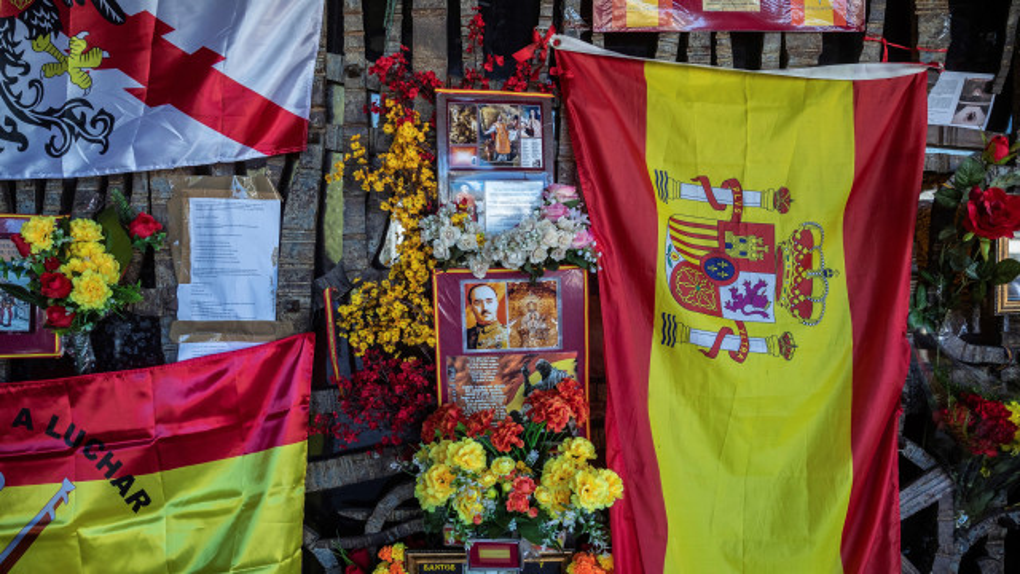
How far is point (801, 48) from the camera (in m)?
2.877
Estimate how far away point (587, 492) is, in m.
2.266
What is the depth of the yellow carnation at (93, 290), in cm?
246.3
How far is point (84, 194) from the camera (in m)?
2.783
